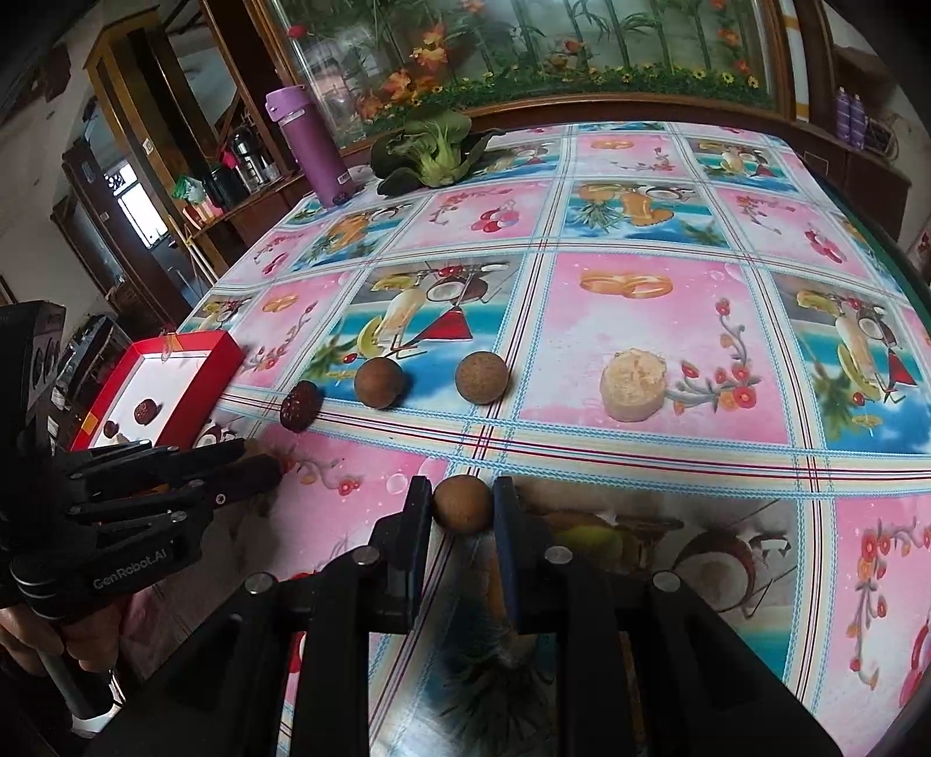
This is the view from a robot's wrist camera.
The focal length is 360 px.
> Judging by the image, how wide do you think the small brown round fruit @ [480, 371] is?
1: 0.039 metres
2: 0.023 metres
2
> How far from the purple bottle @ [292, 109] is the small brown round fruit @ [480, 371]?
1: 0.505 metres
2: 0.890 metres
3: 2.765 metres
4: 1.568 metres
1
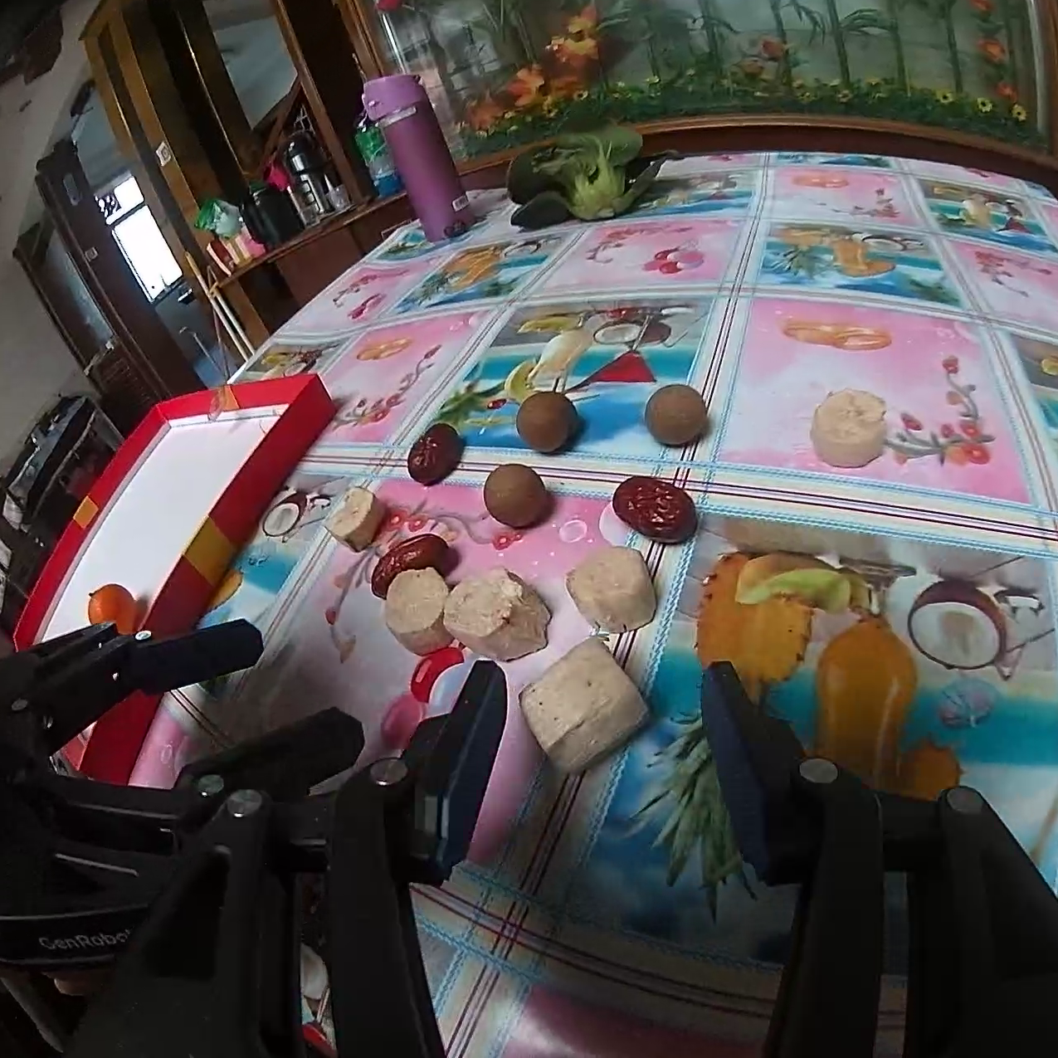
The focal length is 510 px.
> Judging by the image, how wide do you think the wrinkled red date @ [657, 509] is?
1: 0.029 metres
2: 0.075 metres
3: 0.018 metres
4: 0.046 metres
3
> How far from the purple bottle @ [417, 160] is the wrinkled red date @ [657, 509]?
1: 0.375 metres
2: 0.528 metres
2
